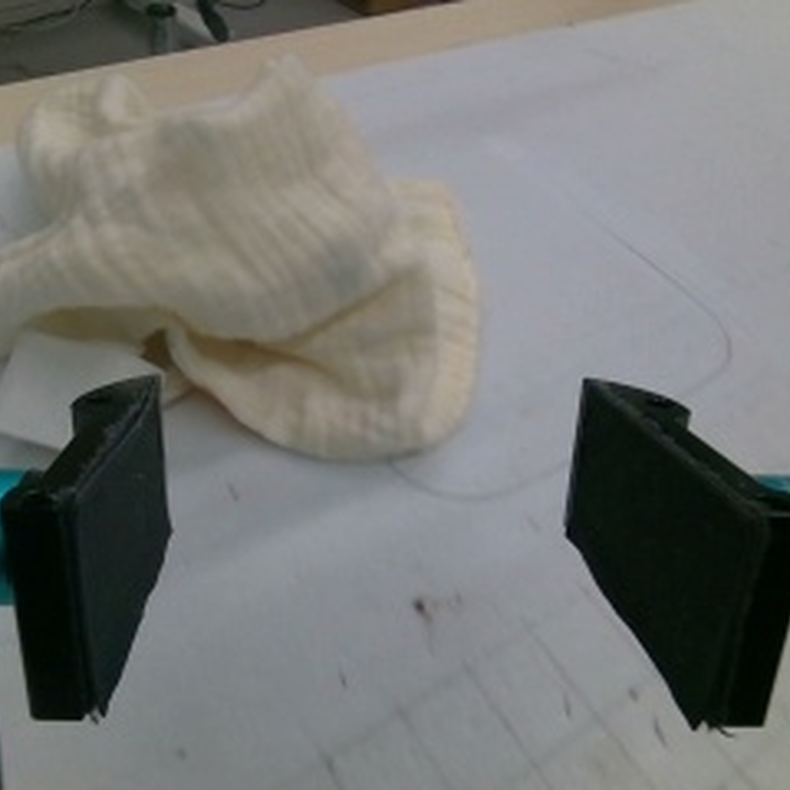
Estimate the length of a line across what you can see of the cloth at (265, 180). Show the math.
Physical size ≈ 9.0 cm
Edges: (202, 386), (300, 68)
Apparent size = √((300 − 202)² + (386 − 68)²) = 333 px
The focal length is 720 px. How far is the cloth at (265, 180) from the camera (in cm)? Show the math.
Depth = focal length × physical size / apparent size = 720 × 9.0 / 333 = 19.5 cm
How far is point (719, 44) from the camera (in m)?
0.422
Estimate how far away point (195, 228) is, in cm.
19.0
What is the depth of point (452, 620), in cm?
17.6
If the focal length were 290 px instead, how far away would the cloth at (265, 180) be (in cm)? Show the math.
Depth = focal length × physical size / apparent size = 290 × 9.0 / 333 = 7.8 cm
